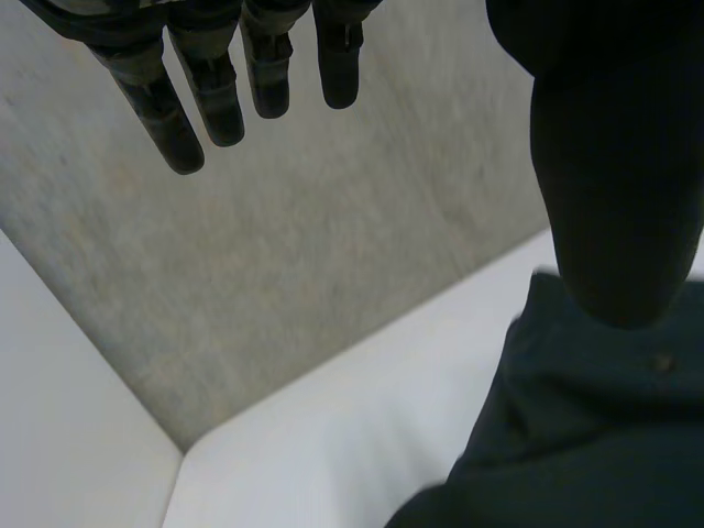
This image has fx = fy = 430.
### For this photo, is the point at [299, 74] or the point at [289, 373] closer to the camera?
The point at [299, 74]

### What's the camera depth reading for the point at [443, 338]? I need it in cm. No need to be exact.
Roughly 62 cm

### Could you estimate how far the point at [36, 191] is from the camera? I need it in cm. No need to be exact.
Roughly 60 cm

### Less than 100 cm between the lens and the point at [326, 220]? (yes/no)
Yes

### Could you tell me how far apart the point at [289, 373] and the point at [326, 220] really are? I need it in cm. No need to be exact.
Roughly 26 cm

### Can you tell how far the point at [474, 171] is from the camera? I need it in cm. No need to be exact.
Roughly 71 cm

